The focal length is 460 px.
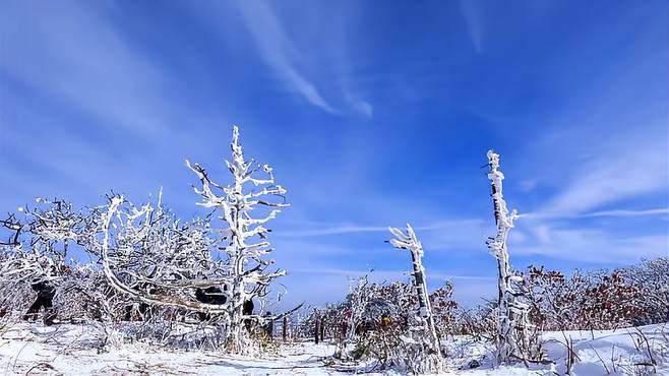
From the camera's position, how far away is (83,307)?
1409 centimetres

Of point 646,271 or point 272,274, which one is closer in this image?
point 272,274

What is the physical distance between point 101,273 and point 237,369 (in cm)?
646

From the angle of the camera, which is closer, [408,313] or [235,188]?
[408,313]

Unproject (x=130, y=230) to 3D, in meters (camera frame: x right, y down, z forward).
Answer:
(-6.61, 1.37, 14.90)

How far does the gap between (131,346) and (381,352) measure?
5106mm

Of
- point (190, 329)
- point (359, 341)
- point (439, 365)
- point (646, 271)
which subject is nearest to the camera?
point (439, 365)

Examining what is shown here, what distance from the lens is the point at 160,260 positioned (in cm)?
1458

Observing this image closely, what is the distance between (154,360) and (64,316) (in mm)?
8324

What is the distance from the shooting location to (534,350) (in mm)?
7121

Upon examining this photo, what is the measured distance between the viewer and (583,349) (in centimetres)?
669

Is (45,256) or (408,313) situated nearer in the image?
(408,313)

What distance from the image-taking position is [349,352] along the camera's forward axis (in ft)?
33.3

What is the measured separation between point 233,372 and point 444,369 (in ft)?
10.9

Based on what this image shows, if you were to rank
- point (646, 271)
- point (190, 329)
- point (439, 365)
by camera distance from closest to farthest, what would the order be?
point (439, 365) → point (190, 329) → point (646, 271)

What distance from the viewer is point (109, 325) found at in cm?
905

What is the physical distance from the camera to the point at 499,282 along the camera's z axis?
7.70 meters

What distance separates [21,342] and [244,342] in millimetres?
4461

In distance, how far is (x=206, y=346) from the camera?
35.4 ft

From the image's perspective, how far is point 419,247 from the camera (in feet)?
26.5

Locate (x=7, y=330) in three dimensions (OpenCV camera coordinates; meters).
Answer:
(-5.52, 2.41, 7.76)

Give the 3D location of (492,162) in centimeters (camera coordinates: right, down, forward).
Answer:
(287, -47, 834)

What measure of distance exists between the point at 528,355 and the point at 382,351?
7.97 ft
